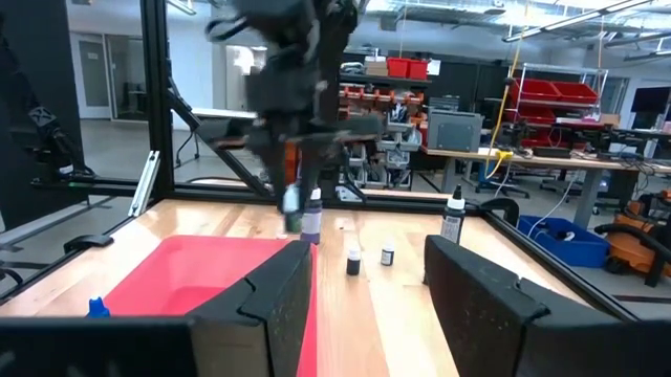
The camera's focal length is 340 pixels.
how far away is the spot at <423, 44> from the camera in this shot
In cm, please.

Somewhere near 421.6cm.

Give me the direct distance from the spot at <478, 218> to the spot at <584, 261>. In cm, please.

They're about 195.7cm apart.

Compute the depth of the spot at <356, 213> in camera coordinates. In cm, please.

I'd say 76.5cm.

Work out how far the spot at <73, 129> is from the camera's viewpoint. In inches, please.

The depth is 84.5in.

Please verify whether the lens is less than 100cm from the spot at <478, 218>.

yes

